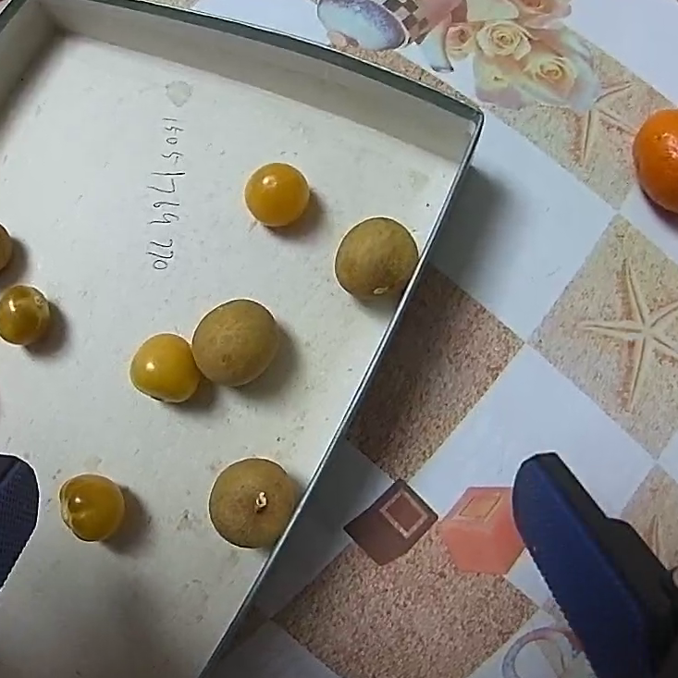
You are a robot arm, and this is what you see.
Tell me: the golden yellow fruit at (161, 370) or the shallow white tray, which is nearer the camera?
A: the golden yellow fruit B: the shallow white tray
A
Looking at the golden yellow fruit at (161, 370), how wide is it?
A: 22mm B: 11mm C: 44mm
A
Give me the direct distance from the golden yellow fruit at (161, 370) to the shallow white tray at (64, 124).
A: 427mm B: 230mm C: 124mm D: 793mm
C
